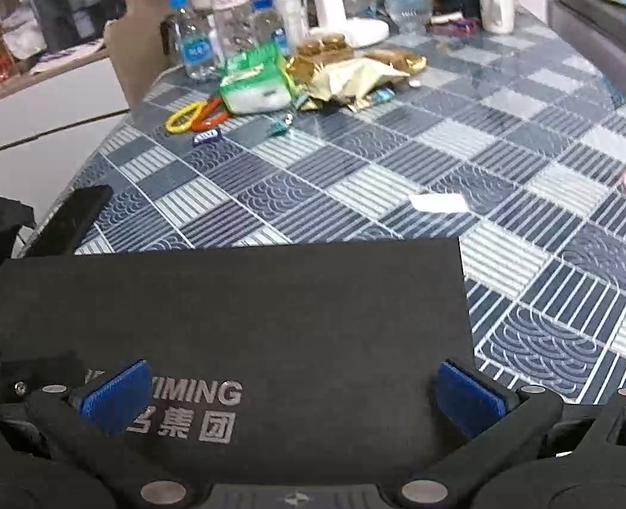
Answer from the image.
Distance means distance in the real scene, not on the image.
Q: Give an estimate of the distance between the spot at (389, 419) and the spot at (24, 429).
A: Roughly 11.7 cm
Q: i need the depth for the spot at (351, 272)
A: Roughly 21.7 cm
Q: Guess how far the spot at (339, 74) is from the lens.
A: Roughly 56.1 cm
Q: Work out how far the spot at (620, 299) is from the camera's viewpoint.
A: Roughly 30.1 cm
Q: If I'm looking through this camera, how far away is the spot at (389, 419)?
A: Roughly 14.8 cm
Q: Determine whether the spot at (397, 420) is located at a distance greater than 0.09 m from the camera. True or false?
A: True
